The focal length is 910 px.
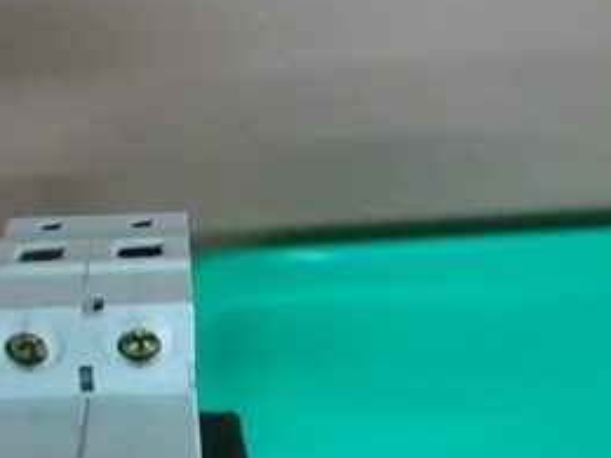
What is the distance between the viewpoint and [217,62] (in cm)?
24.5

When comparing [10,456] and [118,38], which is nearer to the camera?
[10,456]

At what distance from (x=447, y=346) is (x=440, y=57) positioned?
0.084 metres

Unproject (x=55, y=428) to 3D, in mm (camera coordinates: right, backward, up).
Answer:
(-40, -145, -32)

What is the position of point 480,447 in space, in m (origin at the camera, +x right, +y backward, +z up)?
(0.050, -0.292, -0.064)

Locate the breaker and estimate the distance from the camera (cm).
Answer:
(85, 442), 14.3 cm

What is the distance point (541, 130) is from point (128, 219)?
135mm

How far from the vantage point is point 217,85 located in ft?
0.811

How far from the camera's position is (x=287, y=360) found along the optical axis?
0.272 meters

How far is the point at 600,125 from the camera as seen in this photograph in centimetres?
26.9

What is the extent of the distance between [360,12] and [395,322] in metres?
0.090

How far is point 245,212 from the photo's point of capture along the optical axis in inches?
10.20

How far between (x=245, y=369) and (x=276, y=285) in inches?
1.09

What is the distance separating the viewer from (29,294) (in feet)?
0.496

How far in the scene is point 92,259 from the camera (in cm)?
16.4

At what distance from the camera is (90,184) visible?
249 millimetres

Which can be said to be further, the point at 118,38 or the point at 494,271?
the point at 494,271

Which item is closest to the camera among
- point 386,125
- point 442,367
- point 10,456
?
point 10,456
